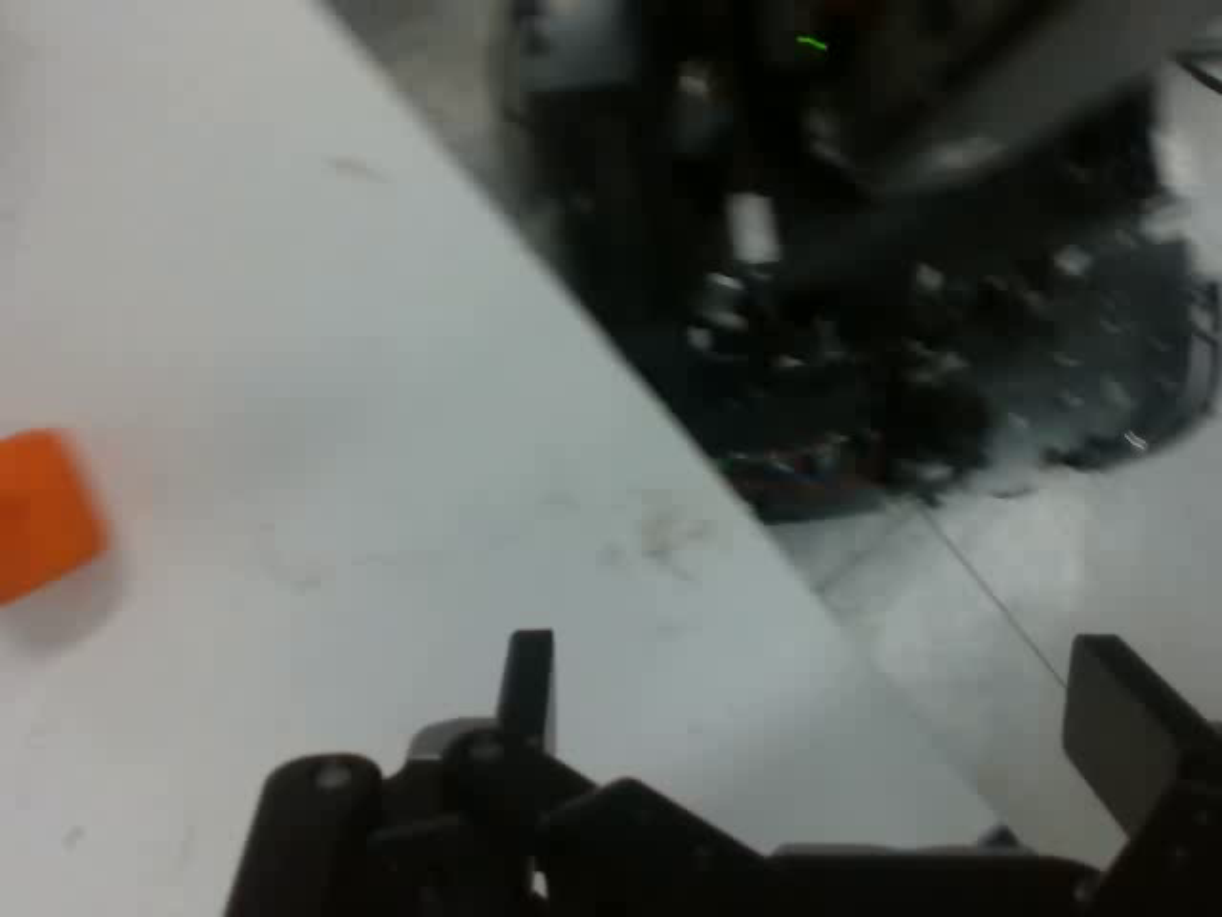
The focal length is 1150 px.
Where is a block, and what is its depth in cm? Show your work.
Location: (42, 512)
Endpoints: (54, 430), (54, 581)
Apparent size = 581 - 430 = 151 px
Real size ≈ 5.2 cm
Depth = focal length × real size / apparent size = 1150 × 5.2 / 151 = 39.6 cm
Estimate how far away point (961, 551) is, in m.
1.362
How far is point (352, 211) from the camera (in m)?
0.431
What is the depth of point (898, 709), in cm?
45.8
